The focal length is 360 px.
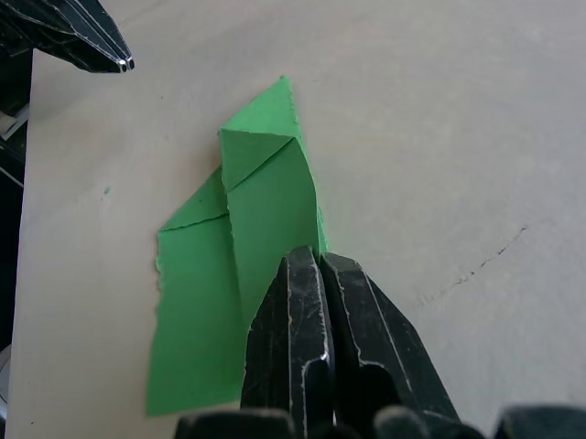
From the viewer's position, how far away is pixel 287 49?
201 millimetres

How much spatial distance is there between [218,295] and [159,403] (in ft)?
0.13

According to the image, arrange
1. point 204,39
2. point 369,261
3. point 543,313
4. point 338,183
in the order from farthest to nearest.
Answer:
point 204,39 > point 338,183 > point 369,261 > point 543,313

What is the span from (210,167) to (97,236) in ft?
0.20

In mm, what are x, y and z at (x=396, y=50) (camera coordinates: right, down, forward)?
(51, -83, 176)

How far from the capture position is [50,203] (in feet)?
0.62

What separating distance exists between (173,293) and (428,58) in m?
0.15

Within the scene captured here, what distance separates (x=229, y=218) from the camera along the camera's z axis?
0.495ft

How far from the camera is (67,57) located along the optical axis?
153 mm

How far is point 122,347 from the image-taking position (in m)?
0.13

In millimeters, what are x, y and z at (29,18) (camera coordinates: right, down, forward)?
(-107, -81, 143)

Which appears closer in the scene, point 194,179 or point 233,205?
point 233,205

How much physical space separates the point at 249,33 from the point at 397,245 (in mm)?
168

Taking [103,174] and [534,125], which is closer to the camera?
[534,125]

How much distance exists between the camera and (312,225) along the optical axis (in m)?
0.12

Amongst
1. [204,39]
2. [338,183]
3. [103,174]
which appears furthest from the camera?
[204,39]

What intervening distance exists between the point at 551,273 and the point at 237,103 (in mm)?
153

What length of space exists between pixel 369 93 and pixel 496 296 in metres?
0.10

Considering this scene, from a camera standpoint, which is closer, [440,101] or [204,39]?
[440,101]

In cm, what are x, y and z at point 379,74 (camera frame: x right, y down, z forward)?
(4.1, -6.9, 17.1)

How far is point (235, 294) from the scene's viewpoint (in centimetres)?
13.2

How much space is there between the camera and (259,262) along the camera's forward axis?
0.12 m

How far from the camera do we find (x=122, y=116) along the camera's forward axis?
21.1 cm
